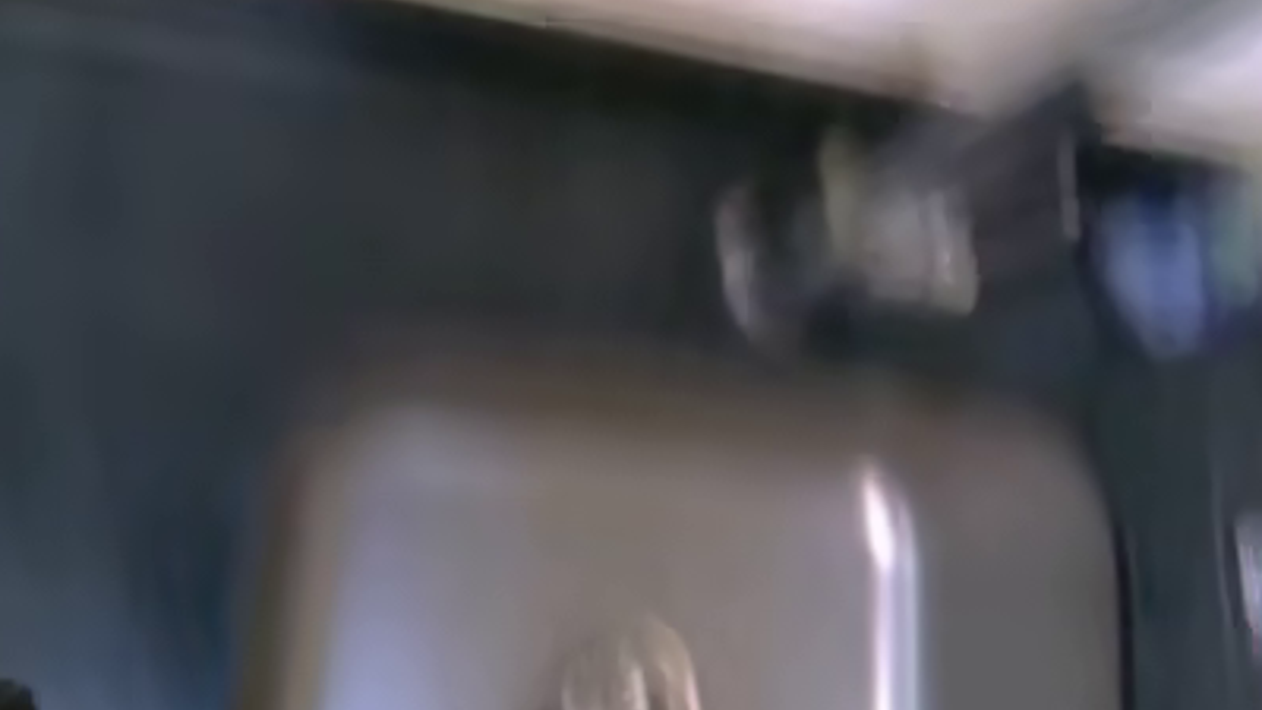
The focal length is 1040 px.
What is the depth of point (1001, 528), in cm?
50.1
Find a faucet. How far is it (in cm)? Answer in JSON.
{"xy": [894, 231], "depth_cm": 43.9}
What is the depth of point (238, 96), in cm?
44.5
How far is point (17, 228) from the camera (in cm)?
42.5
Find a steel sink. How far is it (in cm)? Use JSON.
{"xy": [638, 705], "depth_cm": 45.1}
